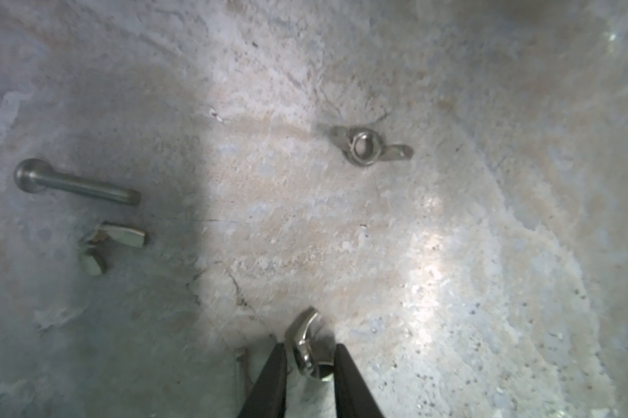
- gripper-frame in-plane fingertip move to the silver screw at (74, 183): 9.3 cm to the left / 5.6 cm up
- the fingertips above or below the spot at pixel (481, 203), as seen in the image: Below
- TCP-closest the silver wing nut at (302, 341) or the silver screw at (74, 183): The silver wing nut
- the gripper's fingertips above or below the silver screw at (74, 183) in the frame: Below
